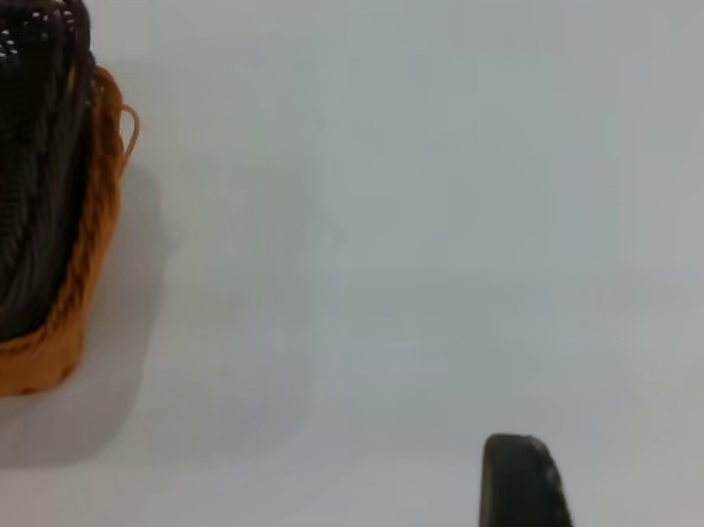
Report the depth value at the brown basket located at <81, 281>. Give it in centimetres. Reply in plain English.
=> The brown basket located at <81, 281> has a depth from the camera of 45.5 centimetres.
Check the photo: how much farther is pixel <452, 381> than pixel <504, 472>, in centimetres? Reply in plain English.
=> Subtracting the depth of pixel <504, 472> from that of pixel <452, 381> gives 39.8 centimetres.
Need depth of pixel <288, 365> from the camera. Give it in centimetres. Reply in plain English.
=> The camera's distance to pixel <288, 365> comes out to 51.6 centimetres.
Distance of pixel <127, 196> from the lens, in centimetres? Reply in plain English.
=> Pixel <127, 196> has a depth from the camera of 57.7 centimetres.
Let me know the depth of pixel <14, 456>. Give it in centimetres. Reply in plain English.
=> Along the camera's viewing axis, pixel <14, 456> is 49.2 centimetres out.
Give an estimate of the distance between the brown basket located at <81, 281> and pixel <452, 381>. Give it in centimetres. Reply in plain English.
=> Between the brown basket located at <81, 281> and pixel <452, 381>, the distance is 19.7 centimetres.
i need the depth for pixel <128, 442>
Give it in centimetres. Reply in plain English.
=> Pixel <128, 442> is at a depth of 49.5 centimetres.
